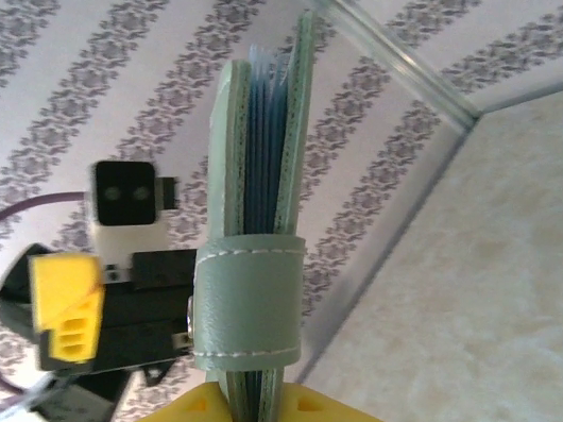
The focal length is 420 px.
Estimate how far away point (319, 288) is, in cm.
81.2
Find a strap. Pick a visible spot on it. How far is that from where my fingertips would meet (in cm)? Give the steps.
Where the fingertips would meet: at (242, 409), depth ~ 9.3 cm
Strap: at (250, 275), depth ~ 7.5 cm
Forward = object depth - fingertip depth = 7.5 - 9.3 = -1.8 cm
Right of the fingertips ~ 0.1 cm
Down from the fingertips ~ -3.1 cm
Total distance = sqrt(forward**2 + right**2 + down**2) = sqrt((-1.8)**2 + 0.1**2 + (-3.1)**2) = 3.6 cm
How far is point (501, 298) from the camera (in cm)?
47.6
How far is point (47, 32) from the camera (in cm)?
69.0
